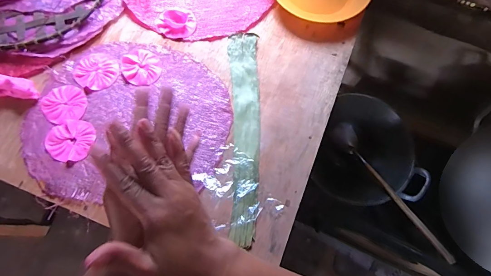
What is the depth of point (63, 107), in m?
0.564
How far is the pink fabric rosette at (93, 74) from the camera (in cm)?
59.8
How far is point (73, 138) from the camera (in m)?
0.546
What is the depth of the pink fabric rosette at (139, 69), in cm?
60.7
